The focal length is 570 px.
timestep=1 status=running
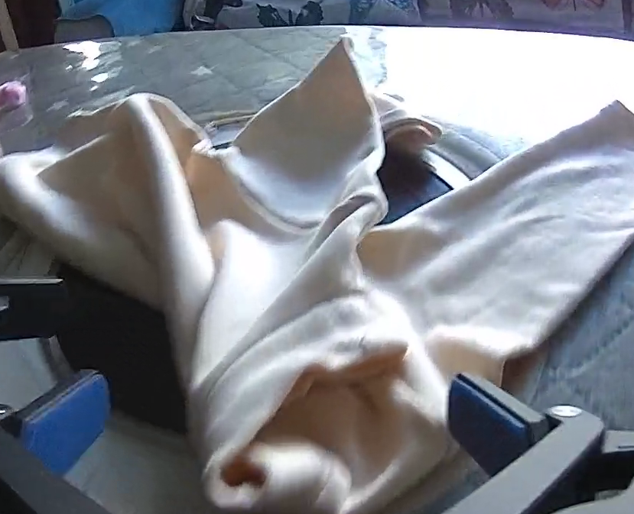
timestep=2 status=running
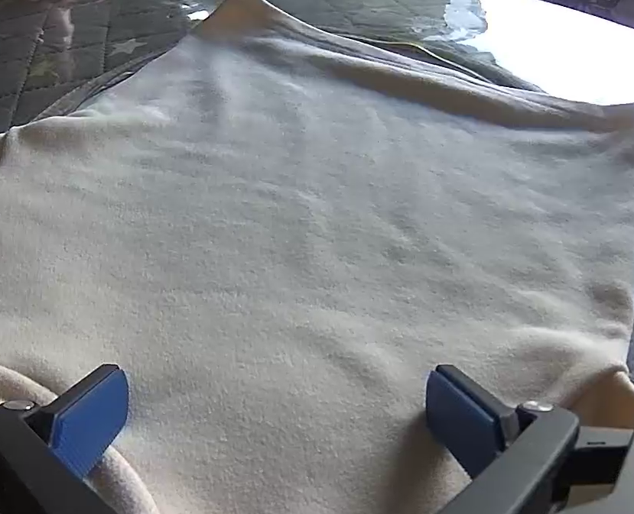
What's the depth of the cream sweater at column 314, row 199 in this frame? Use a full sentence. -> Along the camera's viewing axis, the cream sweater at column 314, row 199 is 235 mm out.
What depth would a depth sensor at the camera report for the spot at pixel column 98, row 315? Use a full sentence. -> The distance between the lens and the spot at pixel column 98, row 315 is 180 mm.
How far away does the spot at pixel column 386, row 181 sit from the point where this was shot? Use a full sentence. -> The z-distance from the camera to the spot at pixel column 386, row 181 is 245 mm.
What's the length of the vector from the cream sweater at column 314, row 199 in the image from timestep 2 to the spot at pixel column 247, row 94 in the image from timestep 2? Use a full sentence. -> The actual distance between the cream sweater at column 314, row 199 in the image from timestep 2 and the spot at pixel column 247, row 94 in the image from timestep 2 is close to 99 mm.
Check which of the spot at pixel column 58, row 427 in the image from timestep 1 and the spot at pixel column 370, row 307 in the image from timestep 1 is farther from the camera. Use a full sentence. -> Between the spot at pixel column 370, row 307 in the image from timestep 1 and the spot at pixel column 58, row 427 in the image from timestep 1, the one that lies farther from the camera is the spot at pixel column 370, row 307 in the image from timestep 1.
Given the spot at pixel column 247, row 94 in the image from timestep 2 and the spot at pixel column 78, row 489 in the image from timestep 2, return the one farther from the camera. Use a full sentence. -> Comparing the spot at pixel column 247, row 94 in the image from timestep 2 with the spot at pixel column 78, row 489 in the image from timestep 2, the object at greater depth is the spot at pixel column 247, row 94 in the image from timestep 2.
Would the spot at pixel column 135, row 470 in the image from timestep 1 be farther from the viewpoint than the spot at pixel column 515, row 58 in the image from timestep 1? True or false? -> false
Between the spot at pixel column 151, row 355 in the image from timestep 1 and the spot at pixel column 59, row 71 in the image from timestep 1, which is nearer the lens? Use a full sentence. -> Of the two, the spot at pixel column 59, row 71 in the image from timestep 1 and the spot at pixel column 151, row 355 in the image from timestep 1, the one nearest the camera is the spot at pixel column 151, row 355 in the image from timestep 1.
